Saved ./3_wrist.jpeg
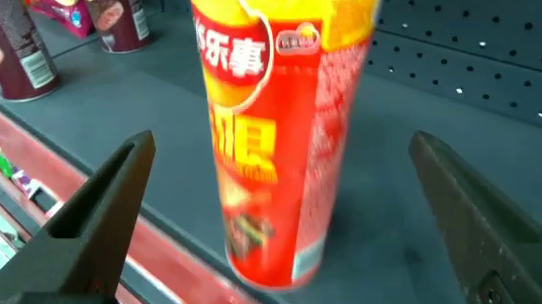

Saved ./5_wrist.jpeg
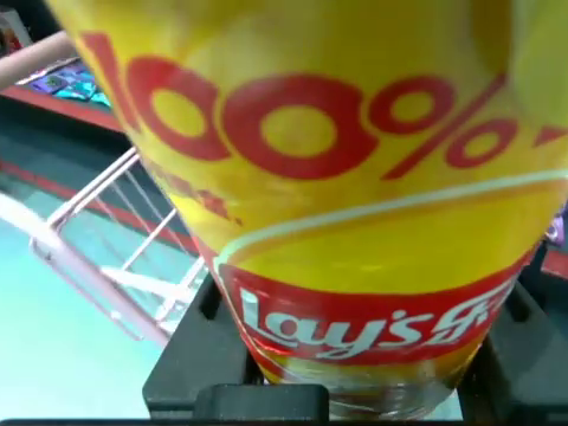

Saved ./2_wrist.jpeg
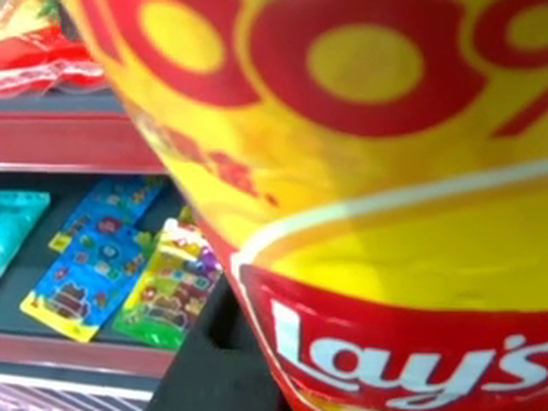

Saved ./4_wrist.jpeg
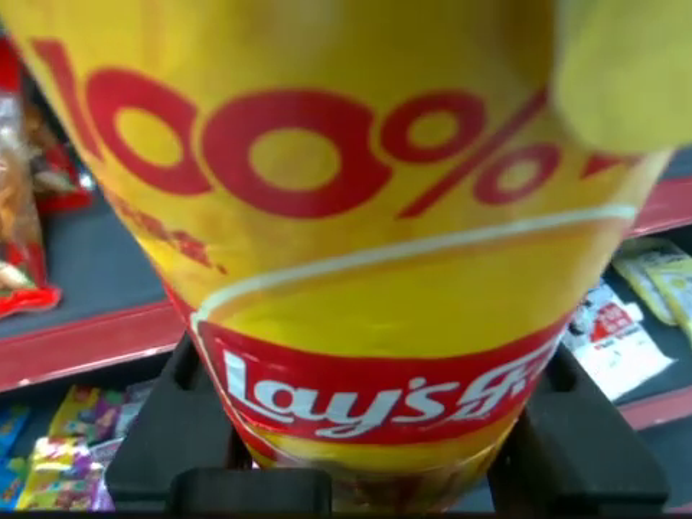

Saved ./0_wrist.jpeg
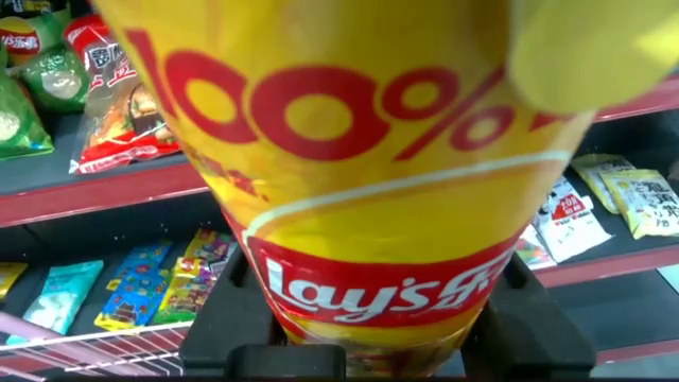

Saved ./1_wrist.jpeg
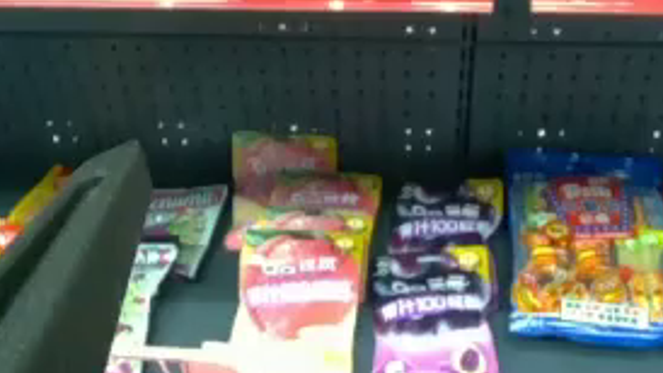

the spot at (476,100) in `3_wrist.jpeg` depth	13 inches
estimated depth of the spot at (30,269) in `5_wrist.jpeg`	55 inches
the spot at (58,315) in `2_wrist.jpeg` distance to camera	30 inches
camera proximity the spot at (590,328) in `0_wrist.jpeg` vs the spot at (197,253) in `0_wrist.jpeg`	the spot at (197,253) in `0_wrist.jpeg`
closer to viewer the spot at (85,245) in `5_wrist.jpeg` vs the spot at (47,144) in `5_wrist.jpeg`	the spot at (85,245) in `5_wrist.jpeg`
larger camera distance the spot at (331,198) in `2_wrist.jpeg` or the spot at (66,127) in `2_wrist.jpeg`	the spot at (66,127) in `2_wrist.jpeg`
